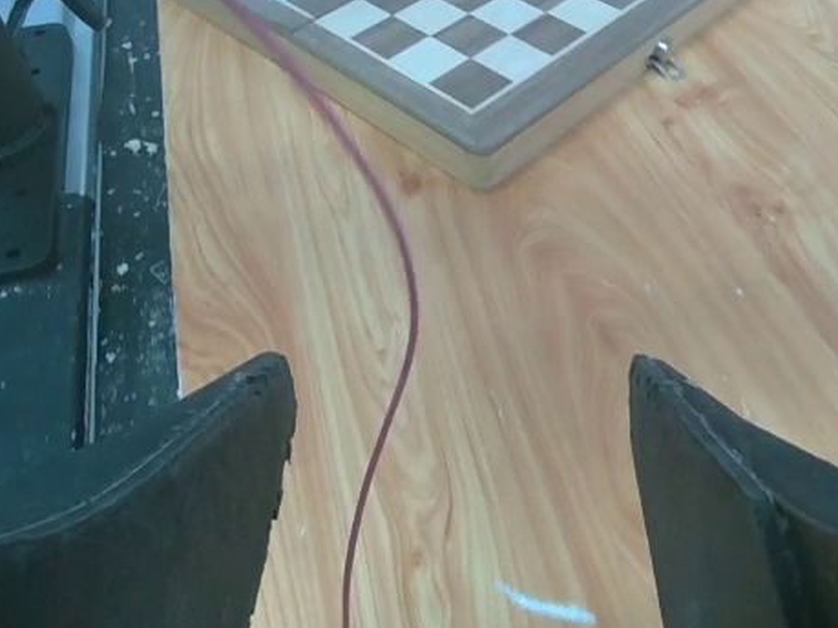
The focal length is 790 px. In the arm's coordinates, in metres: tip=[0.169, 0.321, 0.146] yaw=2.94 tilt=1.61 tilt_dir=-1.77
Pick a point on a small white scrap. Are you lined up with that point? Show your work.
Small white scrap: at (559, 610)
Spot straight below the gripper: (469, 626)
Offset right in the picture ≈ 0.030 m
Offset up in the picture ≈ 0.005 m
Picture right, in the arm's axes = (cos(yaw), sin(yaw)) = (cos(2.94), sin(2.94)) = (-0.980, 0.200)
Picture up, in the arm's axes = (-sin(yaw), cos(yaw)) = (-0.200, -0.980)
Move = offset right * picture right + offset up * picture up = 0.030 * (-0.980, 0.200) + 0.005 * (-0.200, -0.980) = (-0.030, 0.001) m
Goal = tip + move = (0.169, 0.321) + (-0.030, 0.001) = (0.139, 0.322) m
Distance to move = sqrt((-0.030)^2 + 0.001^2) = 0.030 m
Lined up (within 0.02 m)? 0.030 >= 0.02, so no
